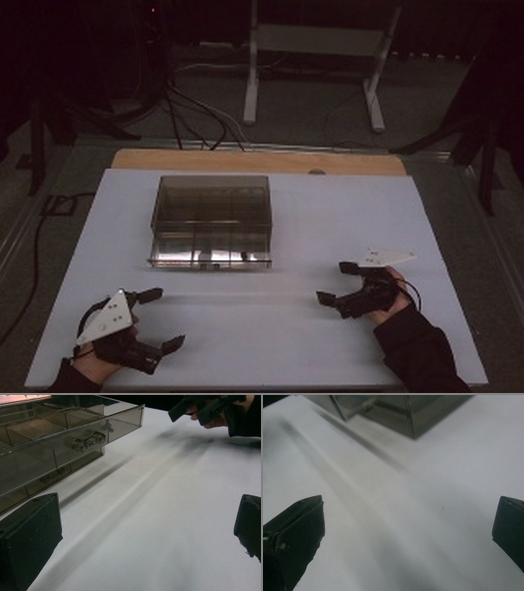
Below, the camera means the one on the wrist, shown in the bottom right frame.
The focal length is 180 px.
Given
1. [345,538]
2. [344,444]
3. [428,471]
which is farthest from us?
[344,444]

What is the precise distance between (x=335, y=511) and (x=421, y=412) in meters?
0.150

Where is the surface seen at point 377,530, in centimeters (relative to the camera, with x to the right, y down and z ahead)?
(-1.5, 3.5, 16.2)

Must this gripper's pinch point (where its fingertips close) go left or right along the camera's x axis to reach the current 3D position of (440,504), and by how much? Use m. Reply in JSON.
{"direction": "right", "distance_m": 0.037}

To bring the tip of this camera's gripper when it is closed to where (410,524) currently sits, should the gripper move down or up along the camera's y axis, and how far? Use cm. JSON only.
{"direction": "down", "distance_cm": 2.2}

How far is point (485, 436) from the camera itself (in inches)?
8.11

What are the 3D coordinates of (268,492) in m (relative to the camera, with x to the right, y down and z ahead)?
(-0.165, -0.001, 0.231)

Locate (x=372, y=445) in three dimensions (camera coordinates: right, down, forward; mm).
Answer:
(-29, -66, 243)

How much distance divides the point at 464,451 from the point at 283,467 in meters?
0.250

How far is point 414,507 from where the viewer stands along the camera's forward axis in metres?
0.169

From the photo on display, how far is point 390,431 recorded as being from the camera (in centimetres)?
25.5

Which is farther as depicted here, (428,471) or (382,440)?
(382,440)

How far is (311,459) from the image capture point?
0.836ft

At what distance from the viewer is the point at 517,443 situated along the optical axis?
18.9cm

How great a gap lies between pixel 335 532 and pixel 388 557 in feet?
0.196

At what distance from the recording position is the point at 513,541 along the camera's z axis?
0.079m

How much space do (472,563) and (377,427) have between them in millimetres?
221

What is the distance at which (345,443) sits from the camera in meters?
0.261

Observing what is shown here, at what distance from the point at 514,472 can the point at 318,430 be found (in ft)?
0.959

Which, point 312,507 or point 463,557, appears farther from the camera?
point 463,557

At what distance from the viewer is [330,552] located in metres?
0.159

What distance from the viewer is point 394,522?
163 mm

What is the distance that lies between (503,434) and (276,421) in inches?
16.38

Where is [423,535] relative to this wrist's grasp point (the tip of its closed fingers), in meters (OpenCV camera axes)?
(0.018, 0.030, 0.038)

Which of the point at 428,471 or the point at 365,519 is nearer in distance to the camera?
the point at 365,519

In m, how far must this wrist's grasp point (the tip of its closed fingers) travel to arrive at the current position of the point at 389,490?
0.076

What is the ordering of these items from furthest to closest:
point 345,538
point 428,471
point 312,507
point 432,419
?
point 432,419 > point 428,471 > point 345,538 > point 312,507
